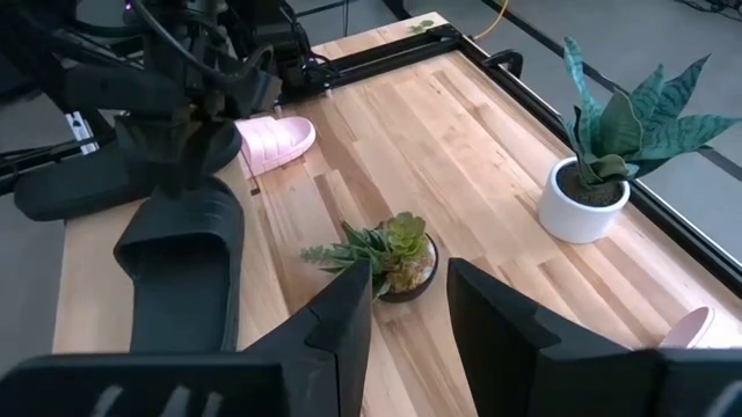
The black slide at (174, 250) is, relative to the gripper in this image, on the left.
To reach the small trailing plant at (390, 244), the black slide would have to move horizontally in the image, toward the right.
